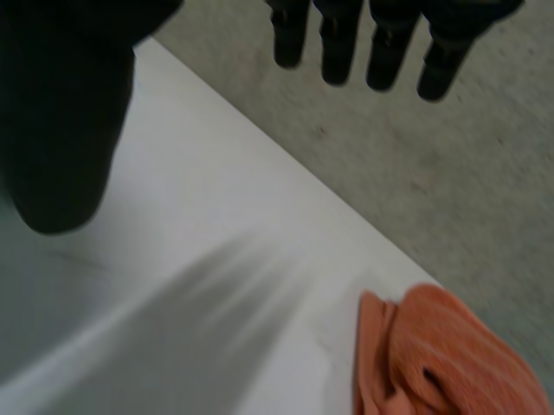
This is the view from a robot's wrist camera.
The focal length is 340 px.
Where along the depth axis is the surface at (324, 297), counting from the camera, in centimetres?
36.4 cm

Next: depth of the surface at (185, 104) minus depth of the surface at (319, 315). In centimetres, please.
22.3 cm

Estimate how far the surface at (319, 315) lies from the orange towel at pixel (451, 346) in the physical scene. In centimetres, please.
11.9 cm

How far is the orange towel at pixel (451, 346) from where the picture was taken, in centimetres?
29.6 cm

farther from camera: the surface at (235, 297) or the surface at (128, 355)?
the surface at (235, 297)

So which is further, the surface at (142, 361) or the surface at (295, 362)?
the surface at (295, 362)

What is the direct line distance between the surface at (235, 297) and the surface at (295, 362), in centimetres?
7.1 cm

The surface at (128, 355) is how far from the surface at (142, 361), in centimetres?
0.9 cm

